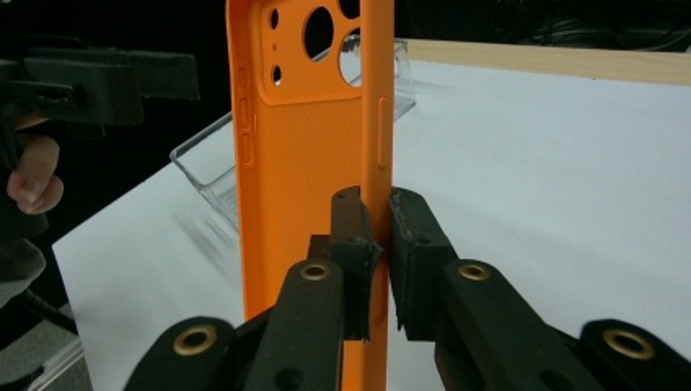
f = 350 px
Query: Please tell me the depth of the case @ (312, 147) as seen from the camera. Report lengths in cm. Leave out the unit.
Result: 11.9
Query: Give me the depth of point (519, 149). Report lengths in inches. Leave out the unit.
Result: 12.3
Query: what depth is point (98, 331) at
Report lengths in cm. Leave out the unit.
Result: 31.1
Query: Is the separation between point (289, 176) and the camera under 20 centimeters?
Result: Yes.
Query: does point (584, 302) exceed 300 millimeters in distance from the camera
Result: No.
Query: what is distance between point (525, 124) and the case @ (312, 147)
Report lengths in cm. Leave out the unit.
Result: 28.4
